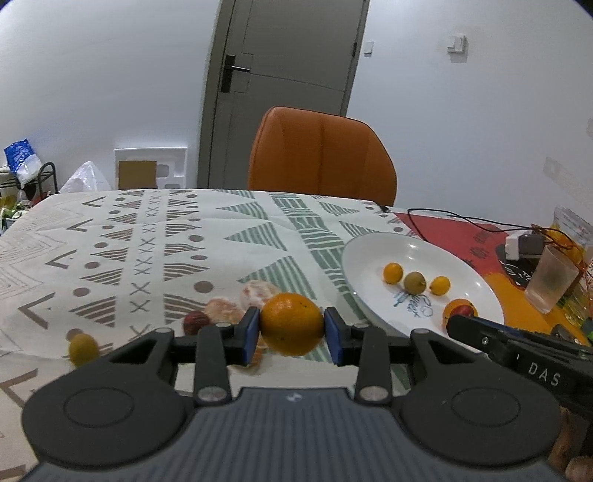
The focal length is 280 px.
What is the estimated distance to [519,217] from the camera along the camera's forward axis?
64.9cm

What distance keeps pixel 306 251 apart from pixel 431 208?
0.910 meters

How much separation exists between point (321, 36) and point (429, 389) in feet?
6.073

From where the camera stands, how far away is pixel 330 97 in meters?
1.570

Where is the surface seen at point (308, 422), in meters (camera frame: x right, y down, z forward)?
(0.003, 0.038, 0.051)

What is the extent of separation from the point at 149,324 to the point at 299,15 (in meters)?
1.782

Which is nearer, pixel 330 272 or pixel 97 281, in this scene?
pixel 97 281

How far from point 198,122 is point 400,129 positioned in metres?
1.124

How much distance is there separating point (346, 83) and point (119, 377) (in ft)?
6.203

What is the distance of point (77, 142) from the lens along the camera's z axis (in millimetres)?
1217

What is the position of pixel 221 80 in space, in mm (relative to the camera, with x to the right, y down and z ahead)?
(-415, -963, 1340)

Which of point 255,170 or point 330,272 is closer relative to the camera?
point 330,272

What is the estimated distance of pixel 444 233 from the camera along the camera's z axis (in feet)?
1.749

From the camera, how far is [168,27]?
1.058m

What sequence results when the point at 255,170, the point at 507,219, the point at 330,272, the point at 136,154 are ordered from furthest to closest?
1. the point at 136,154
2. the point at 507,219
3. the point at 255,170
4. the point at 330,272

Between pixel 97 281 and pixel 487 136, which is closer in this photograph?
pixel 97 281

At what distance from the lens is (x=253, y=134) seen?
5.175 feet

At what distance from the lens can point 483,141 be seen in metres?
0.753

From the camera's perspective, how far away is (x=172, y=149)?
4.762 feet

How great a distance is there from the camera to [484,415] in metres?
0.044

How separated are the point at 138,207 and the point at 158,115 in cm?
131.0

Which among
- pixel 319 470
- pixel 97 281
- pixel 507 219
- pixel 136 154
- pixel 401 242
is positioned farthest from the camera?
pixel 136 154

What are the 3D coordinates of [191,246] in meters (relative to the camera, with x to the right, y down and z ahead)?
(-0.121, -0.002, 0.314)
